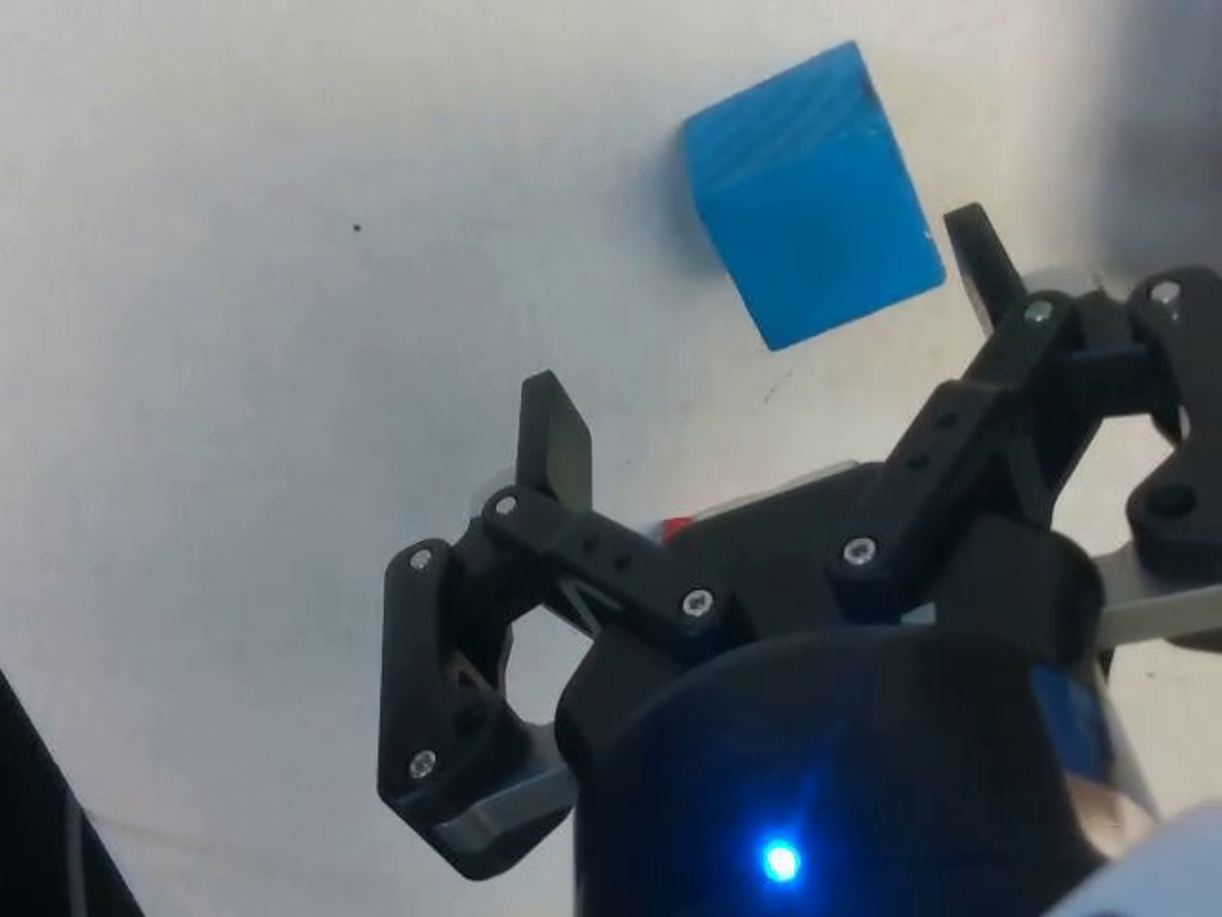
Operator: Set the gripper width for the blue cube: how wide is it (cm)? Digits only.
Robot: 4.8
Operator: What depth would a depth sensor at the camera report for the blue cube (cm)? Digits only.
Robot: 27.7
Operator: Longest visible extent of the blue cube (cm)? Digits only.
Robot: 6.7
